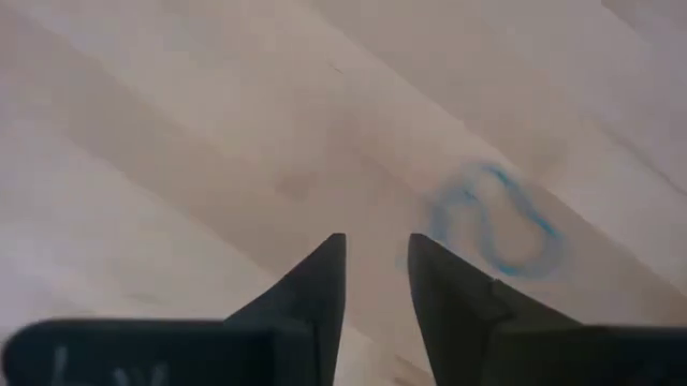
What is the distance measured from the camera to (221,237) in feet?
0.721

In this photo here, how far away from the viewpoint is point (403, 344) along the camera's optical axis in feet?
0.761

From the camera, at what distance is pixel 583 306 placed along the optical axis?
22.3 centimetres

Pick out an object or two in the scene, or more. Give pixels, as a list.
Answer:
- loose rubber band (494, 219)

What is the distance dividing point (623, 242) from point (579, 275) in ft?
0.106

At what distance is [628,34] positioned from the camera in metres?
0.190

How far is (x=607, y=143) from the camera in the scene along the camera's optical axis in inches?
7.96

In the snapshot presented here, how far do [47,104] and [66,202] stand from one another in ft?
0.195

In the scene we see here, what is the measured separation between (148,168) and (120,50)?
6.9 cm

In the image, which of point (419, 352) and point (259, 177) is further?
point (419, 352)

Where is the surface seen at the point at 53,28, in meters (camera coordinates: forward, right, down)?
(0.196, -0.163, -0.093)

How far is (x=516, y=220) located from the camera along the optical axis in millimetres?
213

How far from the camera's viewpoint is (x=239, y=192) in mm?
213

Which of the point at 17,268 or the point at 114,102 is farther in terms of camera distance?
the point at 17,268

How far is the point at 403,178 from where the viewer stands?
0.687 feet

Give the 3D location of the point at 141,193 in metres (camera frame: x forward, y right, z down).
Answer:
(0.215, -0.124, 0.001)

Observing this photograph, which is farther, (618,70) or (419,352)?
(419,352)

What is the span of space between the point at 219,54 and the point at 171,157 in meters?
0.067
